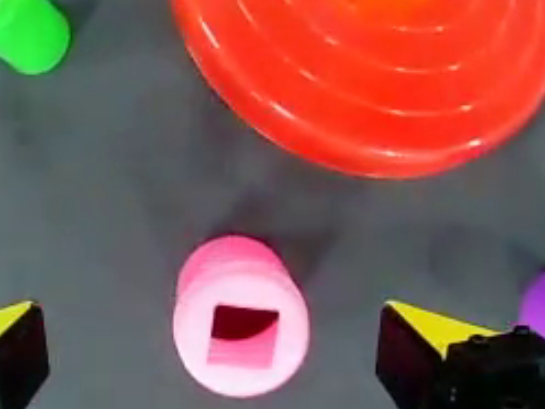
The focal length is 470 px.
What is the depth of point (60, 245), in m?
0.162
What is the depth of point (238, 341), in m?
0.108
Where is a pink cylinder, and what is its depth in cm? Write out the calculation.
Position in the image: (242, 315)
Endpoints: (174, 316), (306, 316)
Size in pixels = 306 − 174 = 132 px
Real size ≈ 3.2 cm
Distance = focal length × real size ÷ size in pixels = 470 × 3.2 ÷ 132 = 11.4 cm
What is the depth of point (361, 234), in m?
0.162
